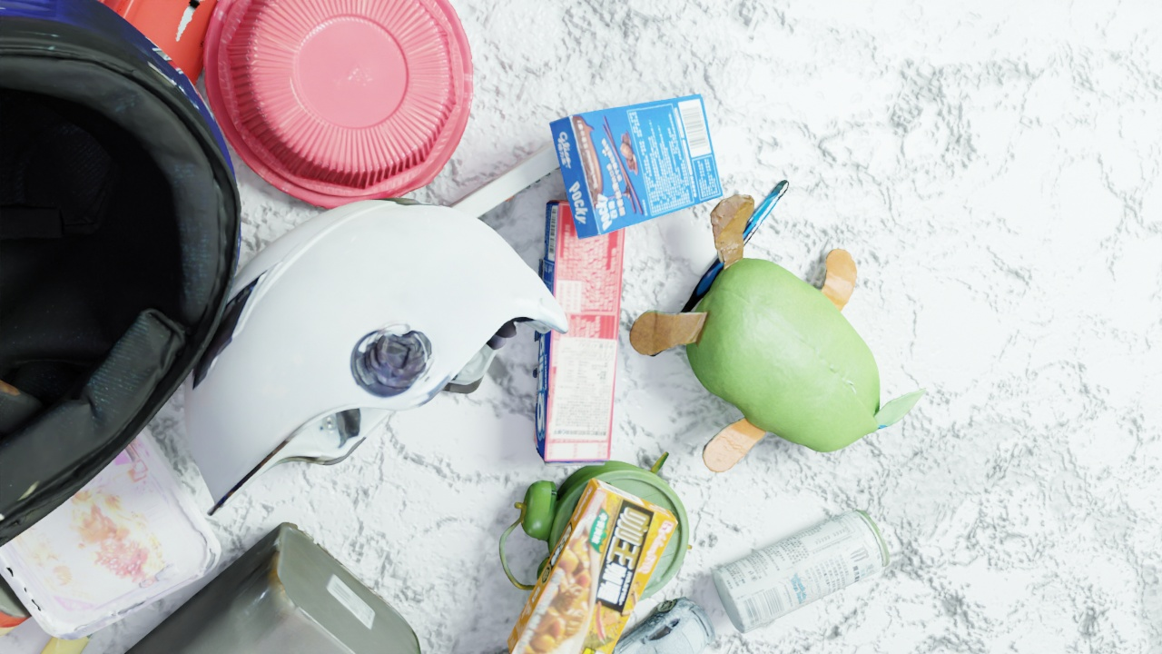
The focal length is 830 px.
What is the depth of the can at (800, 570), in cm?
73.6
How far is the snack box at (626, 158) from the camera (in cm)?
62.7
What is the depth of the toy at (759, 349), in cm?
68.4
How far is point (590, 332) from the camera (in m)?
0.638
